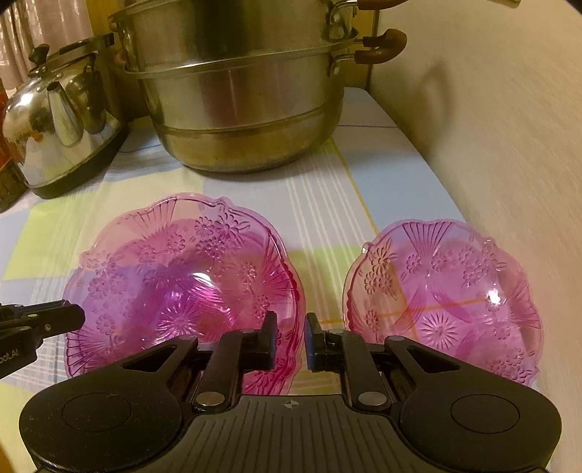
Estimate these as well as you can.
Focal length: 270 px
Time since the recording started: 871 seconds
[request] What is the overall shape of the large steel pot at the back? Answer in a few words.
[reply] Round, with curved sides
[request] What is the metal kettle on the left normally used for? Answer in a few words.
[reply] Boiling water
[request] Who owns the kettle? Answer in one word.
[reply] Unknown
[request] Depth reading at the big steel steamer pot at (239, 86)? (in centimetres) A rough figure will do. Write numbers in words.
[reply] twenty-three centimetres
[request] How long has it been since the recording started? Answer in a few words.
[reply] 871 seconds
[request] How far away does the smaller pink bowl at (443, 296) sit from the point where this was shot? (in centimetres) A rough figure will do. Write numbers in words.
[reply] twenty-two centimetres
